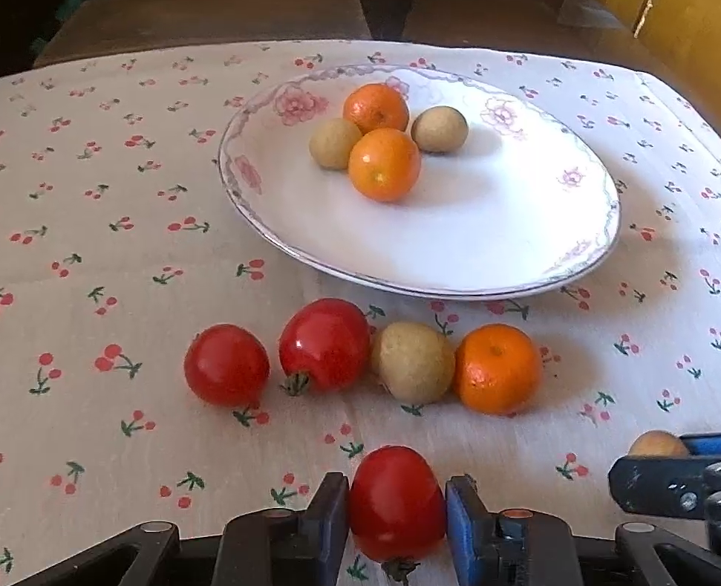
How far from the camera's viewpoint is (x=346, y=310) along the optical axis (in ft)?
0.606

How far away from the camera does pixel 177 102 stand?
12.96 inches

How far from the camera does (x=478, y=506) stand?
0.378 feet

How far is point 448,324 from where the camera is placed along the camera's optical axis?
0.736ft

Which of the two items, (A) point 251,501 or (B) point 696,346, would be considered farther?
(B) point 696,346

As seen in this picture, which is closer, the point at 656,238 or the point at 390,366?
the point at 390,366

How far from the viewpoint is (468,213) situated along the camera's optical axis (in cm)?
26.4

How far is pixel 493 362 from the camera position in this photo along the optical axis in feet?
0.612

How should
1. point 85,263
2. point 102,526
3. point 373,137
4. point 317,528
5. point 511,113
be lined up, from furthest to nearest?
1. point 511,113
2. point 373,137
3. point 85,263
4. point 102,526
5. point 317,528

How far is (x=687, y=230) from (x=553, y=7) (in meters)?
1.238

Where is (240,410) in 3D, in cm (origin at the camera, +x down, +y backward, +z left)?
(4.0, -18.8, 4.2)

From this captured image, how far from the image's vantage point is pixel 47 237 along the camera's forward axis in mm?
234

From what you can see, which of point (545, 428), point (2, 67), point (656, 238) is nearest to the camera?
point (545, 428)

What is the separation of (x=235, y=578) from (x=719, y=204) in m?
0.364

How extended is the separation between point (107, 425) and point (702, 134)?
1.476 feet

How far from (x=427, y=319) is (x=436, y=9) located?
112.9 cm

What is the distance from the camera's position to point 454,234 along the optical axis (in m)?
0.253

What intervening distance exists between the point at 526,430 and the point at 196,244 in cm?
15.9

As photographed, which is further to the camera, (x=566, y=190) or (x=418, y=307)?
(x=566, y=190)

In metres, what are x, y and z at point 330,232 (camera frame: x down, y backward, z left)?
(-0.027, -0.245, 0.013)

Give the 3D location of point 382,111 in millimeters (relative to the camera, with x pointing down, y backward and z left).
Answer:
(-93, -274, -10)

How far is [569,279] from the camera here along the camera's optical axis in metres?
0.196

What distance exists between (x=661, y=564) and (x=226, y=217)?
0.746ft
